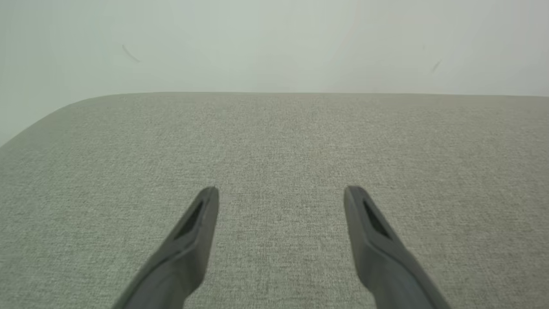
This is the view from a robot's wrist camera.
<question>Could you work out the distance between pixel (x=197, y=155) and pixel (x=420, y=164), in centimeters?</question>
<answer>approximately 19.2 centimeters</answer>
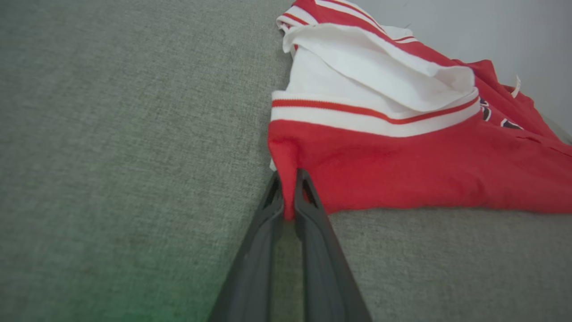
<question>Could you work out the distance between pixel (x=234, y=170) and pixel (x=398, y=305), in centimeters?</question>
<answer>approximately 9.4 centimeters</answer>
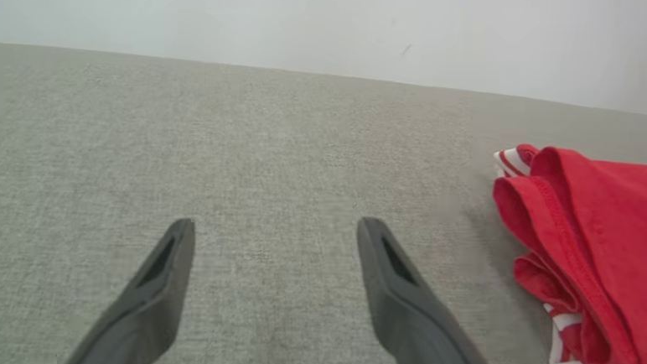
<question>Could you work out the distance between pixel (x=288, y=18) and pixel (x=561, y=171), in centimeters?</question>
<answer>approximately 44.3 centimeters</answer>
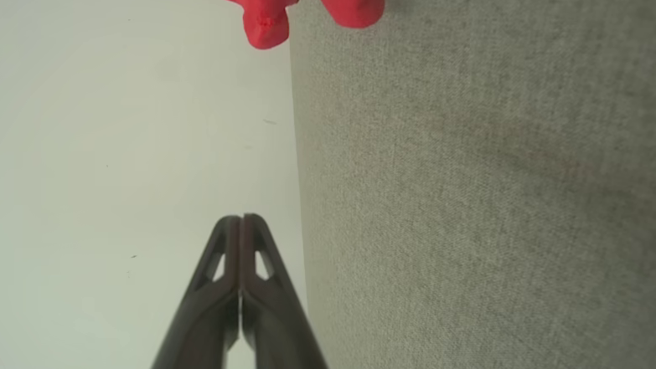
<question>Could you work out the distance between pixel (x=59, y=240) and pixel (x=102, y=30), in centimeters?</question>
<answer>approximately 29.3 centimeters</answer>
